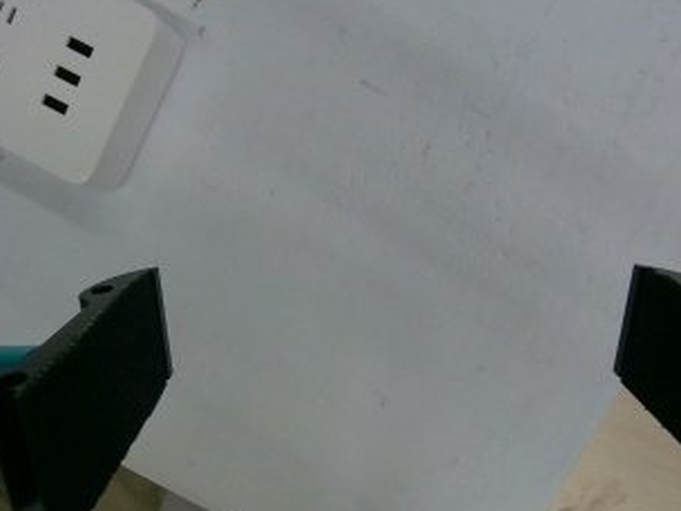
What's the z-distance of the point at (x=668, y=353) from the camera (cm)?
about 8.6 centimeters
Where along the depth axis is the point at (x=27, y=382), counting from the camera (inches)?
about 2.4 inches
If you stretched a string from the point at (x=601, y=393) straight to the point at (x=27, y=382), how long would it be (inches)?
about 10.2 inches
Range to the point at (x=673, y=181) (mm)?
about 235 millimeters
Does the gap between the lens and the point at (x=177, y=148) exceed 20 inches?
no
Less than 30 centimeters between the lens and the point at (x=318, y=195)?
yes
